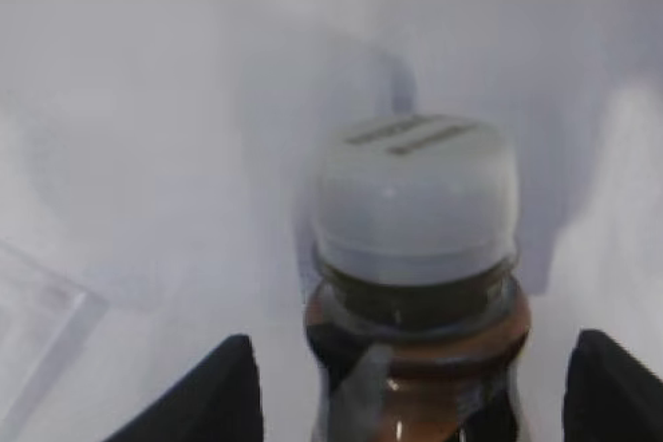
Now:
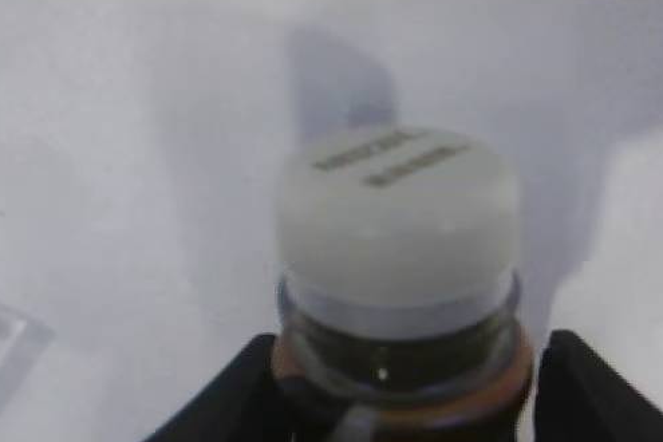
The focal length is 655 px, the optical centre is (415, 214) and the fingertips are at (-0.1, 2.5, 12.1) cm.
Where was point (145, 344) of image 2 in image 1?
[191, 314]
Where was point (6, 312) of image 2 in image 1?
[67, 285]
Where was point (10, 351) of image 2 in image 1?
[70, 320]
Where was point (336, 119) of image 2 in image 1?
[365, 112]
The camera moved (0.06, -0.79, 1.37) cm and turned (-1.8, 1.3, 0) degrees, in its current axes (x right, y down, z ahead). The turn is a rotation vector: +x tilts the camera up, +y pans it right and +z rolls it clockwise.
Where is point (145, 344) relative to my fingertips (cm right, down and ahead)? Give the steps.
In image 1: (191, 314)
Lens distortion: small
Corrected for the turn = (191, 314) rotated by (1.8, -1.3, 0) degrees = (175, 294)
Disparity in y = 294 − 344 = -50 px
Pixels from centre = 294 − 214 = 80 px
Depth = (focal length × move down − pixels from centre × move ahead) ÷ disparity = (655 × (-0.79) − 80 × 1.37) ÷ (-50) = (-517.45 − 109.6) ÷ (-50) = -627.05 ÷ (-50) = 12.5 cm
Right of the camera = (x − centre x) × depth ÷ focal length = (145 − 415) × 12.5 ÷ 655 = -5.2 cm
Down from the camera = (y − centre y) × depth ÷ focal length = (344 − 214) × 12.5 ÷ 655 = 2.5 cm
From the fingertips = (right, down, depth) − fingertips = (-5.2, 2.5, 12.5) − (-0.1, 2.5, 12.1) = (-5.1, 0.0, 0.4) cm
If I closed now, would that point be between the fingertips? maybe
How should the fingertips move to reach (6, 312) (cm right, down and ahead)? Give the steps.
In image 1: (67, 285)
Lens distortion: small
Corrected for the turn = (67, 285) rotated by (1.8, -1.3, 0) degrees = (49, 265)
Disparity in y = 265 − 312 = -47 px
Pixels from centre = 265 − 214 = 51 px
Depth = (focal length × move down − pixels from centre × move ahead) ÷ disparity = (655 × (-0.79) − 51 × 1.37) ÷ (-47) = (-517.45 − 69.87) ÷ (-47) = -587.32 ÷ (-47) = 12.5 cm
Right of the camera = (x − centre x) × depth ÷ focal length = (6 − 415) × 12.5 ÷ 655 = -7.8 cm
Down from the camera = (y − centre y) × depth ÷ focal length = (312 − 214) × 12.5 ÷ 655 = 1.9 cm
From the fingertips = (right, down, depth) − fingertips = (-7.8, 1.9, 12.5) − (-0.1, 2.5, 12.1) = (-7.7, -0.6, 0.4) cm
If I closed now, would that point be between the fingertips? no
